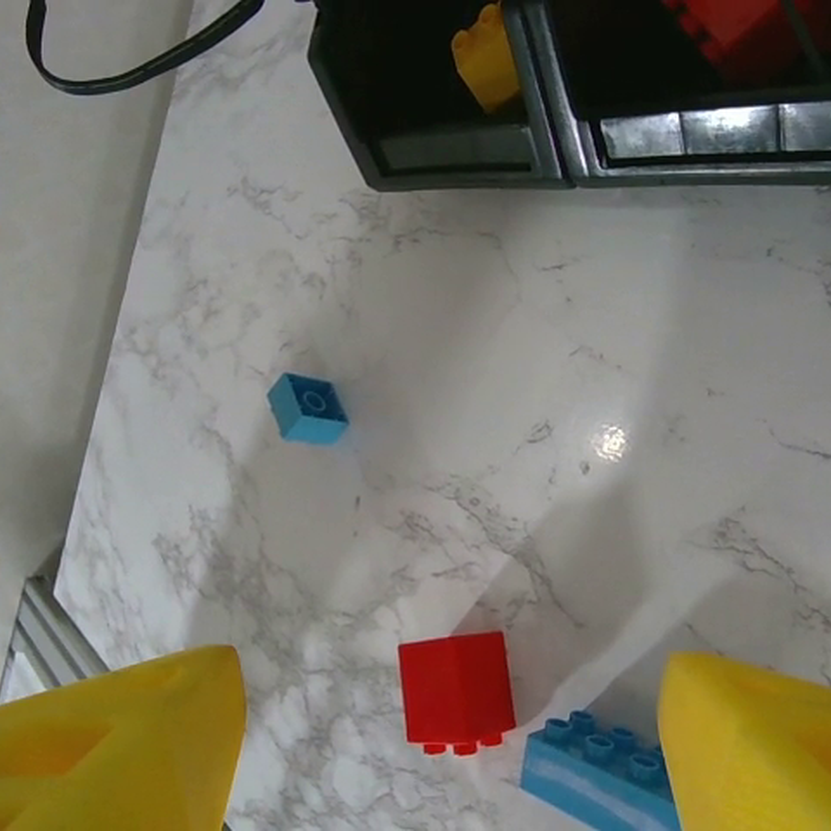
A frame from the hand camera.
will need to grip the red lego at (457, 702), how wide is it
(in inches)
1.7 inches

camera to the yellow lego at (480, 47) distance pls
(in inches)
11.3 inches

